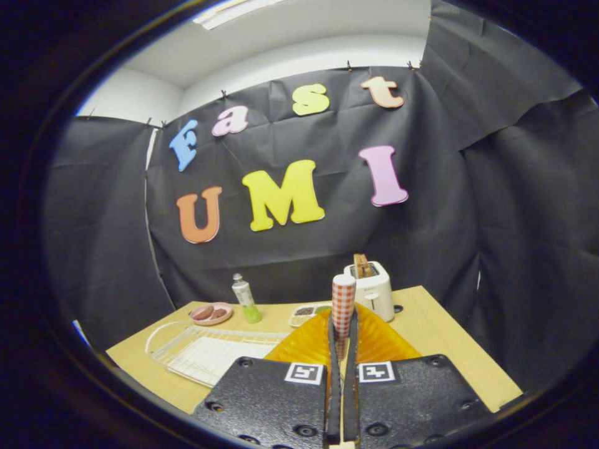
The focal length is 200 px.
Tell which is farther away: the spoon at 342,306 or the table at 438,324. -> the table
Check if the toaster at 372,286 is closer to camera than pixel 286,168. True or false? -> true
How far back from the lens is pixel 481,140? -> 44.3 cm
